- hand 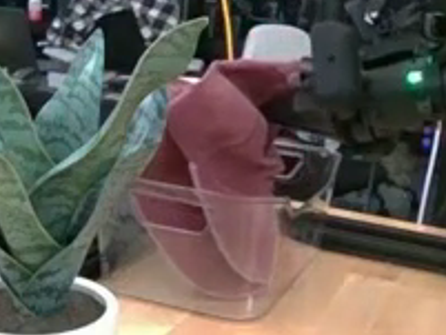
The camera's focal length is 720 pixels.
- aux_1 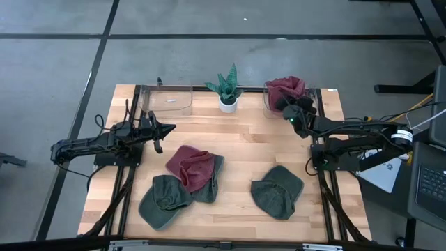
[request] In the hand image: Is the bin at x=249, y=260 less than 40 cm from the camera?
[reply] no
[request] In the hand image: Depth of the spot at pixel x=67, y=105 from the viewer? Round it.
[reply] Roughly 38 cm.
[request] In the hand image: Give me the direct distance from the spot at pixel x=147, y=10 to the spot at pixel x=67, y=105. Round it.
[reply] The distance is about 247 cm.
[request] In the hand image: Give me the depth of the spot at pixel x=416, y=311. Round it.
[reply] Roughly 62 cm from the viewpoint.
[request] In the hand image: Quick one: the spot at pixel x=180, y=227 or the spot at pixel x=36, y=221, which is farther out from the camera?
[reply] It would be the spot at pixel x=180, y=227.
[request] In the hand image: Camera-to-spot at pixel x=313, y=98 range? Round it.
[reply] Maybe 55 cm.
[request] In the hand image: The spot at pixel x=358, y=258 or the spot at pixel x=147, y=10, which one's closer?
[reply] Should be the spot at pixel x=358, y=258.
